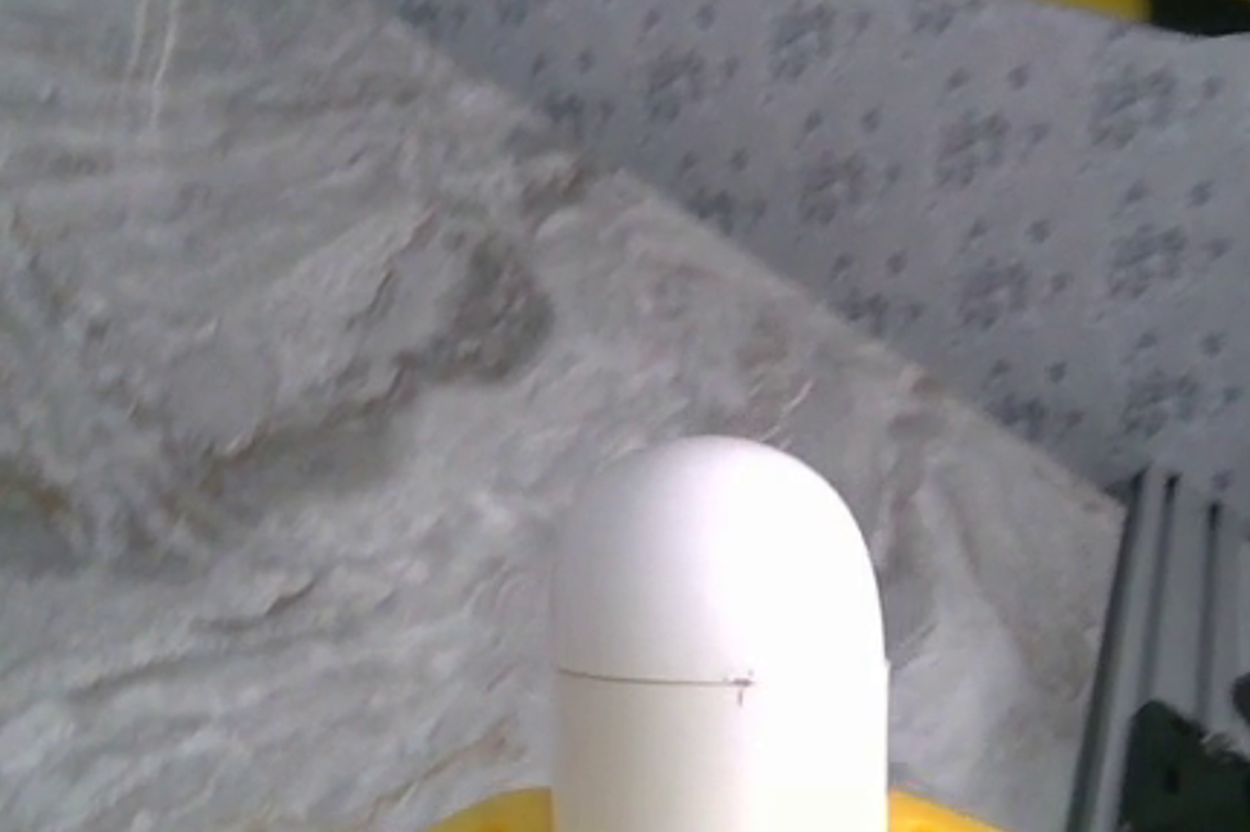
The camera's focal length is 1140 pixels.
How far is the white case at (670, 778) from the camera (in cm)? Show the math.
Actual size ≈ 2.0 cm
Opposite edges: (552, 778), (886, 778)
Size in the image = 886 − 552 = 334 px
Depth = focal length × actual size ÷ size in the image = 1140 × 2.0 ÷ 334 = 6.8 cm
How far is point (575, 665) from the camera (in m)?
0.067
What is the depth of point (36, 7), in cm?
52.9
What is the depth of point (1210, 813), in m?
0.411
